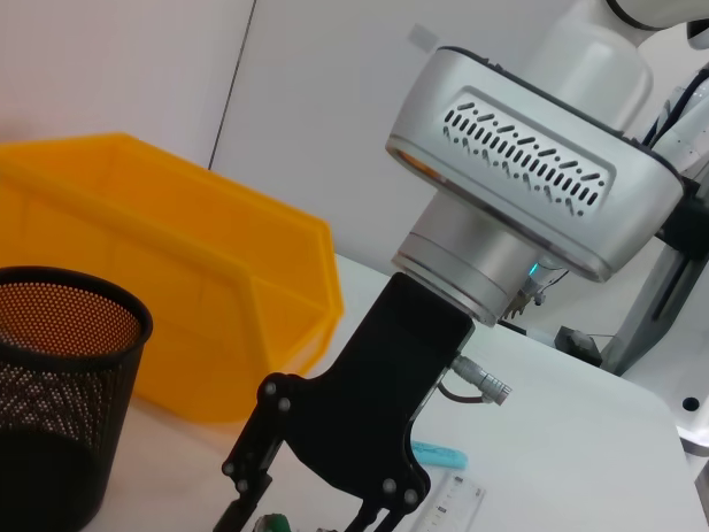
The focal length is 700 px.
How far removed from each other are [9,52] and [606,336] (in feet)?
6.797

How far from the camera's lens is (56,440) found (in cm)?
30.3

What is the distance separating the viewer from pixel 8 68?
50.0cm

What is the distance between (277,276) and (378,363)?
24.1 centimetres

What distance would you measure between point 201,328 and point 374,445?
0.160 m

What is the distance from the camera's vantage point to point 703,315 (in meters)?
1.872

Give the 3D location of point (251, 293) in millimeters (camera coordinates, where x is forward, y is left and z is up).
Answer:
(394, 58, -16)

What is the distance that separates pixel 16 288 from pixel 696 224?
6.022 ft

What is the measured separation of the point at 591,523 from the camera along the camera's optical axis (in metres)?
0.494

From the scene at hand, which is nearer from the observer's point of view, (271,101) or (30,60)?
(30,60)

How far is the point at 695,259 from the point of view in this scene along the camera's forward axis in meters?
1.861

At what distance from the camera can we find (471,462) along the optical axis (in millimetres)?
513

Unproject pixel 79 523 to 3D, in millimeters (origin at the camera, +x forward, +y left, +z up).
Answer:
(336, 131, -123)

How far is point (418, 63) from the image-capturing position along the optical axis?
791 millimetres

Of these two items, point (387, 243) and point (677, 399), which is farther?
point (677, 399)

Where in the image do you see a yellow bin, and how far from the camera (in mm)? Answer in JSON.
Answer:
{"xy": [166, 257], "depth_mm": 406}

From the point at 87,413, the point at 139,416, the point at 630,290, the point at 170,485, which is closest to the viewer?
the point at 87,413

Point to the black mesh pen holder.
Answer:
(49, 385)

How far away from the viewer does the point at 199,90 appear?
78.0cm
